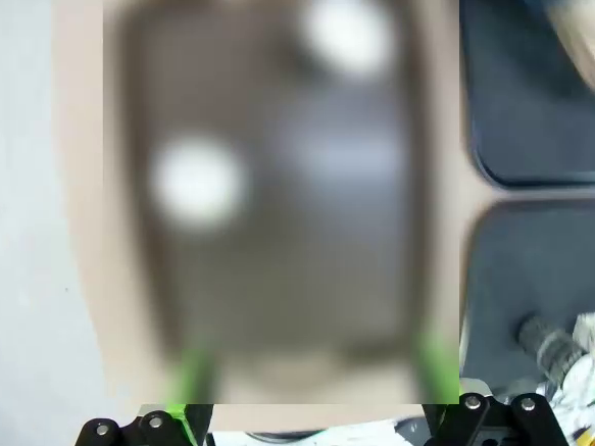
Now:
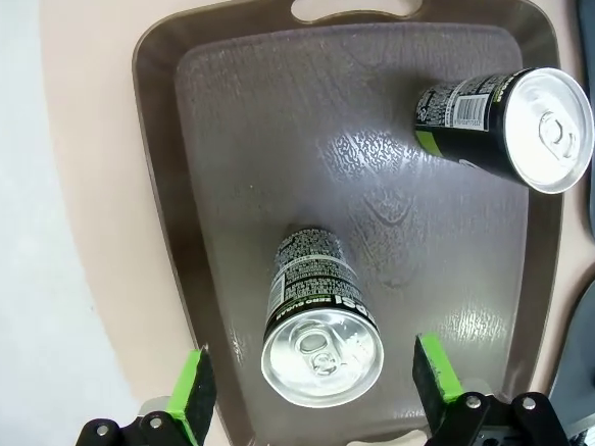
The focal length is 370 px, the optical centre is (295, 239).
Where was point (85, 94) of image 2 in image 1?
[80, 49]
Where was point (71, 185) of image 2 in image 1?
[61, 113]
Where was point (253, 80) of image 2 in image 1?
[194, 41]
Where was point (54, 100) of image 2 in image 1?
[58, 53]
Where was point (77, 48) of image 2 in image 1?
[79, 18]
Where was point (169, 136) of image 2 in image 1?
[133, 76]
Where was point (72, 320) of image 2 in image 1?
[44, 225]
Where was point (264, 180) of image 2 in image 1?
[195, 109]
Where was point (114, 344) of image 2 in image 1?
[74, 246]
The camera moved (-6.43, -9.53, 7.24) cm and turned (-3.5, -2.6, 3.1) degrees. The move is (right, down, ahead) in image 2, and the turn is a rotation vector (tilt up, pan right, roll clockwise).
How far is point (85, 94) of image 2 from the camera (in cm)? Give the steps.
Same point in image 1: (80, 49)
Lens distortion: too large to triangulate
Depth ~ 22.2 cm
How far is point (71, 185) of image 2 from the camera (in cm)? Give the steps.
Same point in image 1: (61, 113)
Lens distortion: too large to triangulate
Depth ~ 24.5 cm
